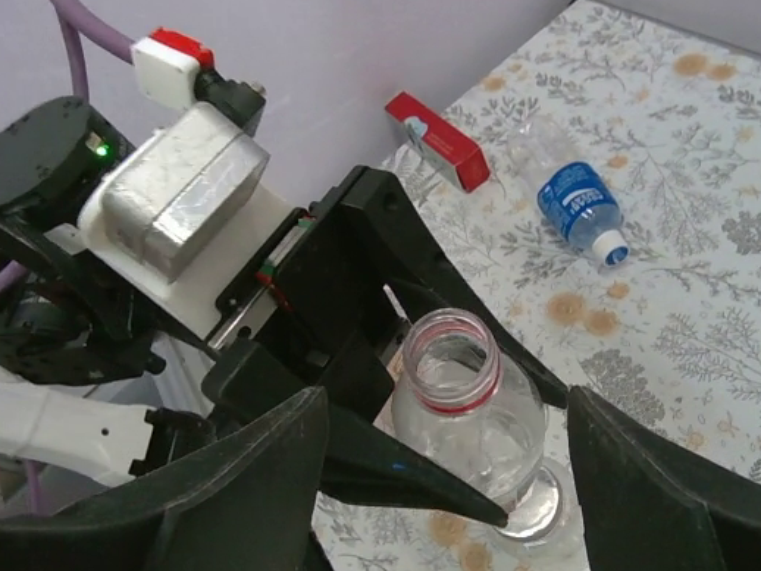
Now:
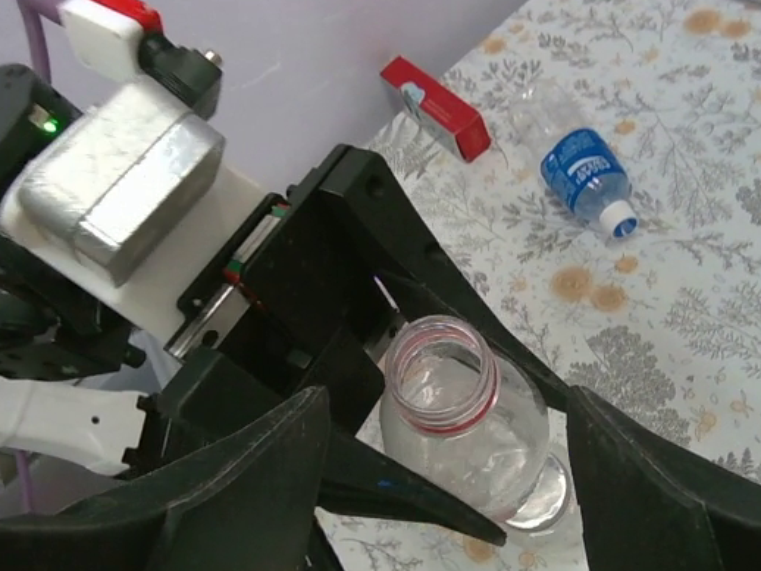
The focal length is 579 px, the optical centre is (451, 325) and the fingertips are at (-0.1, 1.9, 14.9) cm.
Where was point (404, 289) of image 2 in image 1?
[413, 295]
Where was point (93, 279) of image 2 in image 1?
[147, 277]
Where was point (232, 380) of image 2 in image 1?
[266, 369]
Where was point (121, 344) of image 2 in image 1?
[144, 351]
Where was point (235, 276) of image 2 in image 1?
[267, 278]
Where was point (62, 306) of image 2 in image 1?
[100, 311]
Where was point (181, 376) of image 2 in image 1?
[221, 364]
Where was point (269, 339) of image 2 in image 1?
[291, 340]
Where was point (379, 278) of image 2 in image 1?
[390, 286]
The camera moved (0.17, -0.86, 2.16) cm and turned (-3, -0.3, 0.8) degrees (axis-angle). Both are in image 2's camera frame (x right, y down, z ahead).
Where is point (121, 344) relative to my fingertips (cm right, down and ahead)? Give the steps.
In image 1: (144, 351)
Lens distortion: small
Corrected for the turn = (144, 351) rotated by (3, 0.3, -0.8) degrees = (148, 325)
Parallax in x = 148 - 121 = 27 px
Pixels from centre = 148 - 451 = -303 px
Depth = (focal length × move right - pixels from centre × move ahead) / parallax = (579 × 0.17 - (-303) × 2.16) / 27 = (98.43 - (-654.48)) / 27 = 752.91 / 27 = 27.9 cm
Right of the camera ≈ -16.1 cm
Down from the camera ≈ 0.9 cm
Offset = (right, down, depth) - fingertips = (-16.1, 0.9, 27.9) - (-0.1, 1.9, 14.9) = (-16.0, -1.0, 13.0) cm
If I closed now, would that point be between the fingertips? no
